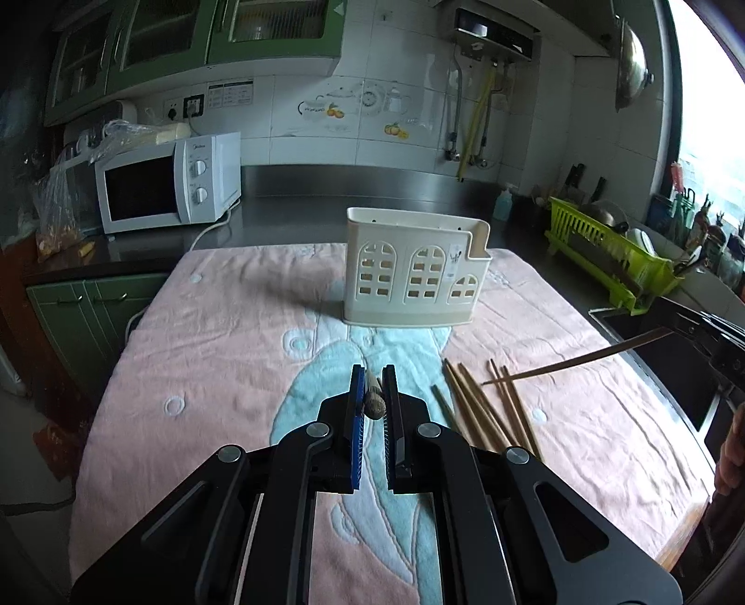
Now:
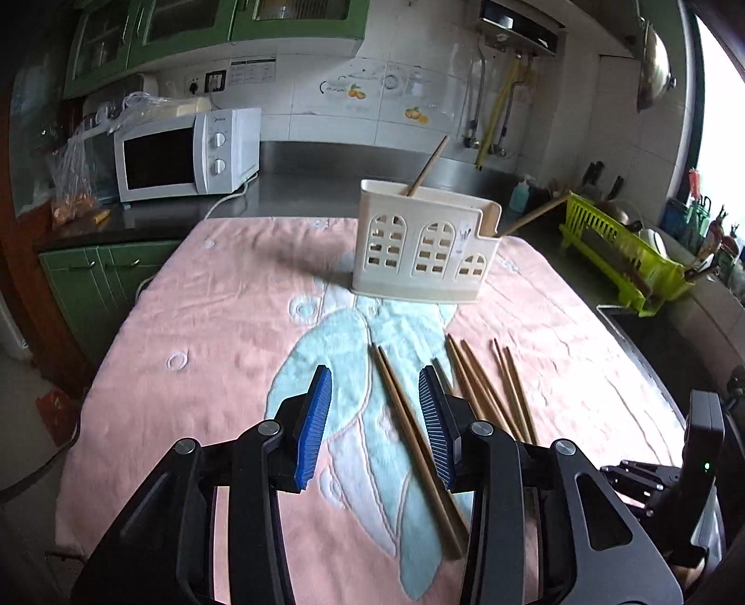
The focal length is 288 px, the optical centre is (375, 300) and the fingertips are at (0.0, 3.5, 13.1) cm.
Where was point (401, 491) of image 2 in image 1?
[412, 522]
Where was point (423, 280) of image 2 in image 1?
[415, 306]
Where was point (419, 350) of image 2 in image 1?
[417, 378]
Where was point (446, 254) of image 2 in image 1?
[438, 278]
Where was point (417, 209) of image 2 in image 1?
[406, 235]
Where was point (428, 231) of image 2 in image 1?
[418, 257]
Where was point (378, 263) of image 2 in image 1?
[370, 292]
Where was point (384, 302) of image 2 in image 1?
[378, 330]
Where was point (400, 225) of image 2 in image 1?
[389, 253]
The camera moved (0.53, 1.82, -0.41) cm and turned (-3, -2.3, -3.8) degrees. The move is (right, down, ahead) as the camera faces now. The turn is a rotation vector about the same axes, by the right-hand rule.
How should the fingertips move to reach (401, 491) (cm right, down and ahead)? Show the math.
In image 1: (412, 522)
Lens distortion: too large to triangulate
Depth by eye ≈ 19.5 cm
Right of the camera ≈ 2.1 cm
Down from the camera ≈ 15.5 cm
From the fingertips = (right, down, depth) - fingertips = (2.1, 15.5, 19.5) - (0.0, 3.5, 13.1) = (2.1, 12.0, 6.4) cm
If I closed now, would that point be between the fingertips? no
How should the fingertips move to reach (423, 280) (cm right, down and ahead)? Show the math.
In image 1: (415, 306)
Lens distortion: small
With the camera's turn undone = (415, 306) rotated by (3, 2.3, 3.8) degrees = (427, 294)
Parallax in y = 294 - 280 = 14 px
Pixels from centre = 294 - 300 = -6 px
Depth = (focal length × move down - pixels from centre × move ahead) / parallax = (288 × 1.82 - (-6) × (-0.41)) / 14 = (524.16 - 2.46) / 14 = 521.7 / 14 = 37.3 cm
Right of the camera = (x - centre x) × depth / focal length = (423 - 375) × 37.3 / 288 = 6.2 cm
Down from the camera = (y - centre y) × depth / focal length = (280 - 300) × 37.3 / 288 = -2.6 cm
From the fingertips = (right, down, depth) - fingertips = (6.2, -2.6, 37.3) - (0.0, 3.5, 13.1) = (6.2, -6.1, 24.2) cm
If I closed now, would that point be between the fingertips? no
